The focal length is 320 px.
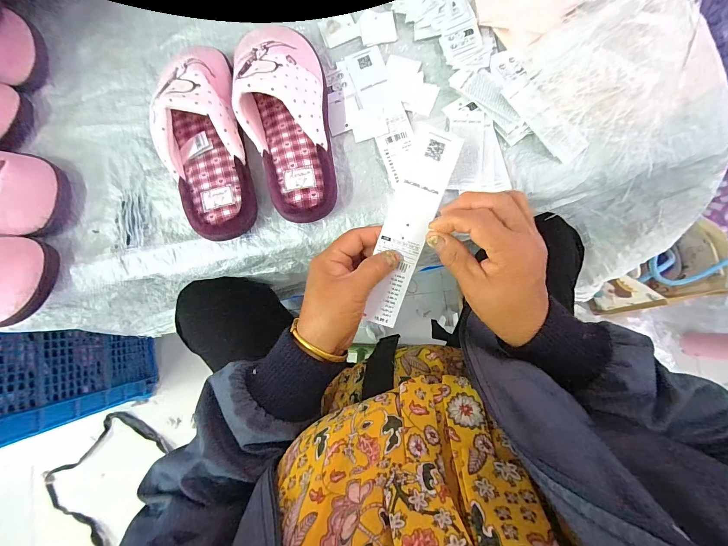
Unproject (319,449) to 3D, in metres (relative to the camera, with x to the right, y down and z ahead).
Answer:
(-0.032, 0.126, 0.226)

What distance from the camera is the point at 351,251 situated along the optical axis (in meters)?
0.30

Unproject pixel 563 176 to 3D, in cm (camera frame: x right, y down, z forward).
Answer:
(22.3, -10.8, 35.5)

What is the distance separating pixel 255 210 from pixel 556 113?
1.151 feet

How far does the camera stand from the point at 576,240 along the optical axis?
0.43 metres

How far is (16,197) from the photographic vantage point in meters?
0.36

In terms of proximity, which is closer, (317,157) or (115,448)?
(317,157)

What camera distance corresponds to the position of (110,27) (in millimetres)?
429

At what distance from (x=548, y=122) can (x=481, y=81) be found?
8.8 centimetres

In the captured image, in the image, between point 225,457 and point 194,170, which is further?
point 194,170

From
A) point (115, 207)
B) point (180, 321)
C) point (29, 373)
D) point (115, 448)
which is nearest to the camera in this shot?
point (115, 207)

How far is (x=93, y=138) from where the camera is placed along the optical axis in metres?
0.41

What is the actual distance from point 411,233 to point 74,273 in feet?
1.29

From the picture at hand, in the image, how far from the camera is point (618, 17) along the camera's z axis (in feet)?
1.06

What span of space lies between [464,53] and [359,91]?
5.04 inches

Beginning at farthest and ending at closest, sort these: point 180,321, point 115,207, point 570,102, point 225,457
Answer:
point 180,321 > point 115,207 > point 570,102 > point 225,457

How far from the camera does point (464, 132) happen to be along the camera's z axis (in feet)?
1.19

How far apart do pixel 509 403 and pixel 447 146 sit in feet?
0.71

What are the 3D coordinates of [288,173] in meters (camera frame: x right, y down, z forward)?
(-0.083, -0.110, 0.349)

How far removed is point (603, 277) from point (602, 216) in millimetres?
152

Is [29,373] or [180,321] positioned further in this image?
[29,373]

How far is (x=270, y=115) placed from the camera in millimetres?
367

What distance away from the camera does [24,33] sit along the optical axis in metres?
0.40
